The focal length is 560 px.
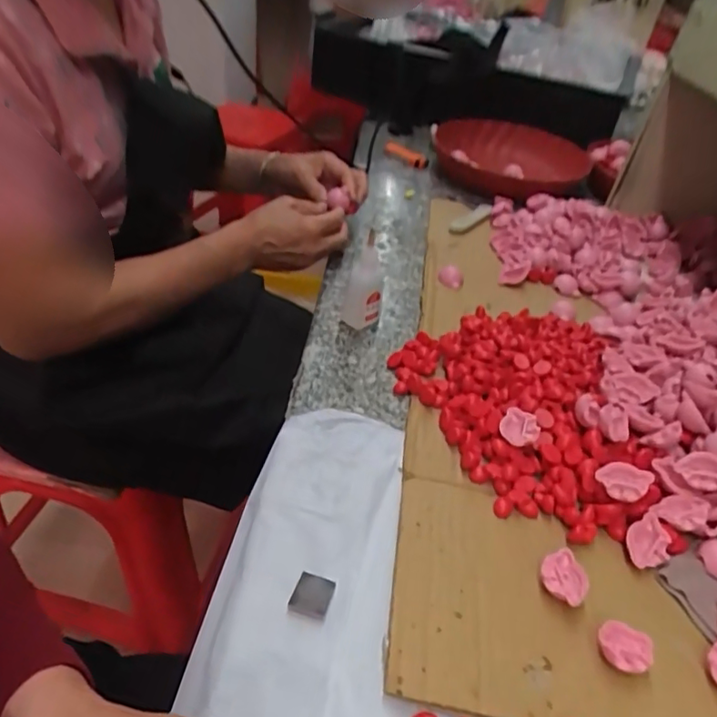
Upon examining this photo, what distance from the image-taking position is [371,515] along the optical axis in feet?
1.282

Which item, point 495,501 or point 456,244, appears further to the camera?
point 456,244

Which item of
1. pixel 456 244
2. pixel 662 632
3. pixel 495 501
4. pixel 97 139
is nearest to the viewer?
pixel 662 632

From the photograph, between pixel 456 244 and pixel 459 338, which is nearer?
pixel 459 338

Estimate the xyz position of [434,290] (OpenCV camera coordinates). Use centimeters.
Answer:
(8.5, -7.5, 62.6)

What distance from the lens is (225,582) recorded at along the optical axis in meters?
0.356

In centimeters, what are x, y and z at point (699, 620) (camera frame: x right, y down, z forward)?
(21.3, 16.4, 35.2)

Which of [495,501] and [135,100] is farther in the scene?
[135,100]

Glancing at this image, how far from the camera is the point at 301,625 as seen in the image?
0.331 metres

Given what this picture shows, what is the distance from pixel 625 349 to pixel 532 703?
334 millimetres

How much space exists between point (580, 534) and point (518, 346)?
0.578 ft

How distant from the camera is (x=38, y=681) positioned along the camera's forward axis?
0.251 metres

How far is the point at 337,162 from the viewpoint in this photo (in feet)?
2.265

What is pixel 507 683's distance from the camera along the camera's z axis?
12.35 inches

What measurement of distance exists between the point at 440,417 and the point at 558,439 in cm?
9.2

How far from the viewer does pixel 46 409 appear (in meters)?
0.574

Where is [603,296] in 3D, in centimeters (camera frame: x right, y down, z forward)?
(27.4, -7.0, 62.9)

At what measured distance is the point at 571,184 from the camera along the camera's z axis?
83.5 centimetres

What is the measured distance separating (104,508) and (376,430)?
467 millimetres

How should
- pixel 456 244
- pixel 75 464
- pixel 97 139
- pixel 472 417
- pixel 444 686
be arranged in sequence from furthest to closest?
pixel 456 244
pixel 75 464
pixel 97 139
pixel 472 417
pixel 444 686

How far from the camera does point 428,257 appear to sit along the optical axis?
69.8 cm

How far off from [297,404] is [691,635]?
31.7cm

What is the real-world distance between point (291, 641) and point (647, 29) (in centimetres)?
243.3
